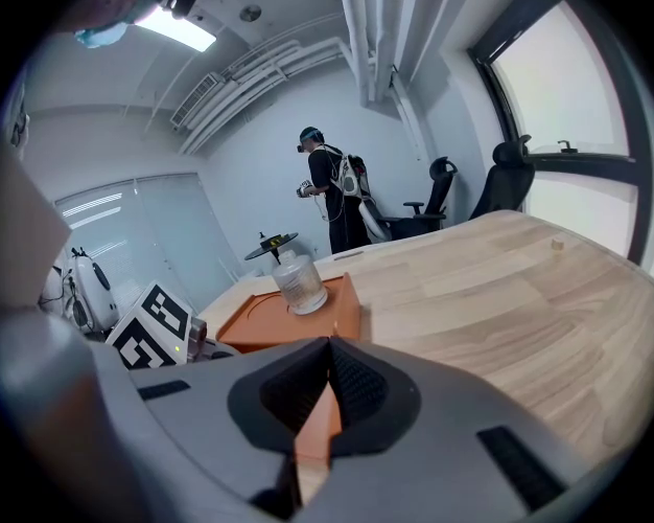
Operator: how about the standing person at column 336, row 202, is it farther than 9 feet from the camera
Yes or no?
Robot: No.
Operator: point column 319, row 307 further than 0.58 feet from cam
Yes or no?
Robot: Yes.
Operator: What is the distance between the camera and point column 269, row 174 (feet)?
Robot: 6.4 feet.
Operator: Depth of point column 220, row 203 from the viewer (feet)?
Robot: 7.3 feet.
Operator: Please report the distance between the lens and point column 415, row 198. Measure in feet.
Robot: 5.6 feet.
Operator: Which is the far one, point column 446, row 222 or point column 218, row 143?
Robot: Point column 218, row 143.
Operator: How far from the camera would you say point column 210, row 354 is (feet)?
Robot: 0.5 feet.
